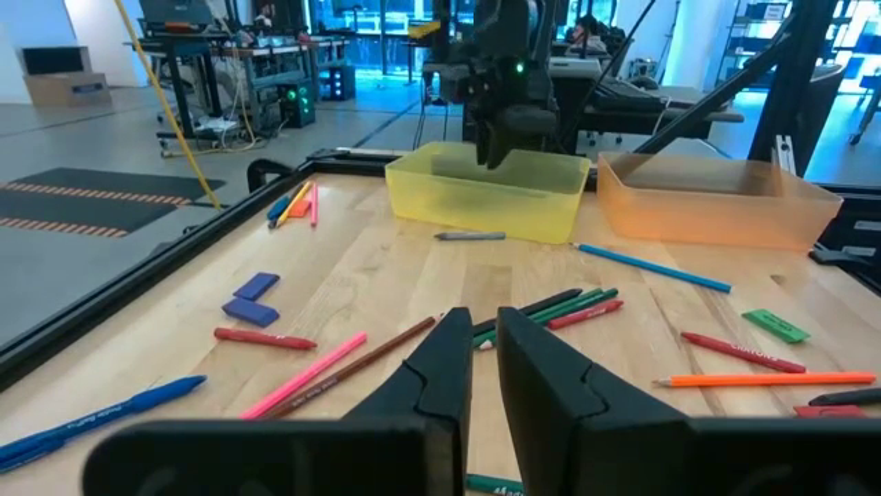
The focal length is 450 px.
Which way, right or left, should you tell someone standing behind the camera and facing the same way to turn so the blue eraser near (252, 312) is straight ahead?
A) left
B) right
A
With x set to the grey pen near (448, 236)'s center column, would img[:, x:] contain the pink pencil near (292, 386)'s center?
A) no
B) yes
A
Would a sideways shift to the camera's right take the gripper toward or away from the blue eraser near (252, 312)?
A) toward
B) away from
B
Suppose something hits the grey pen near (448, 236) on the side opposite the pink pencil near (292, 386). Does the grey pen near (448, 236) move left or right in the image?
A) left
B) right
A
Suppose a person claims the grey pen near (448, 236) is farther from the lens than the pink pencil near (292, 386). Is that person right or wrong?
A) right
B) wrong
A
